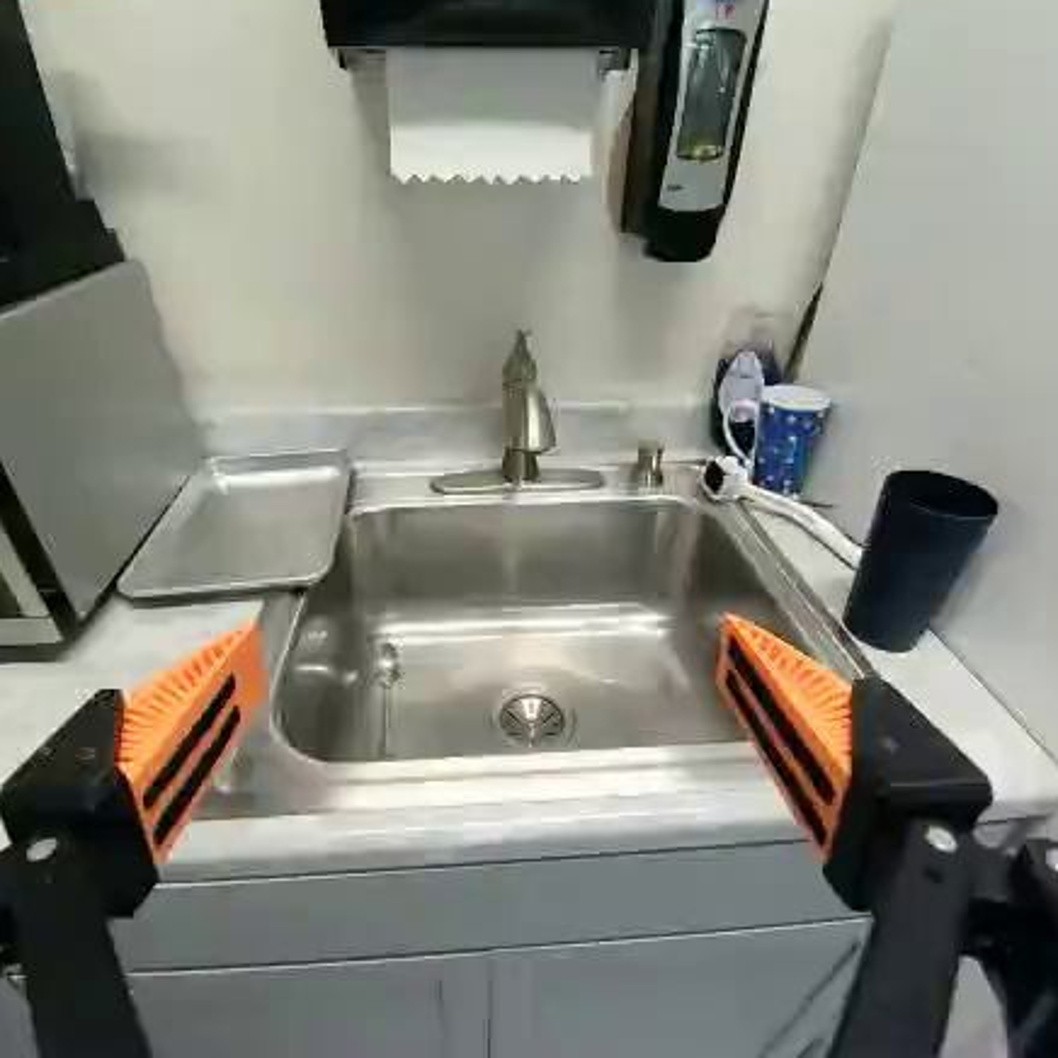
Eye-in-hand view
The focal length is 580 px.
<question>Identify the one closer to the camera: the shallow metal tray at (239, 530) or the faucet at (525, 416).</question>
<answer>The faucet</answer>
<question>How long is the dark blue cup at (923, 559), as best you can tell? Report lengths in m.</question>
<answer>0.182 meters</answer>
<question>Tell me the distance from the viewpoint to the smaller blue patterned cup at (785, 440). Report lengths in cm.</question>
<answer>78.1 centimeters</answer>
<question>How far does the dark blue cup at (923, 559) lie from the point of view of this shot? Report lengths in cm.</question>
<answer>52.6 centimeters</answer>
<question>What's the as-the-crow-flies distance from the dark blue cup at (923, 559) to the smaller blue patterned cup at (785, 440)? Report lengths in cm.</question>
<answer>28.9 centimeters</answer>
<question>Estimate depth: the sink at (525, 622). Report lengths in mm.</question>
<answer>890 millimeters</answer>
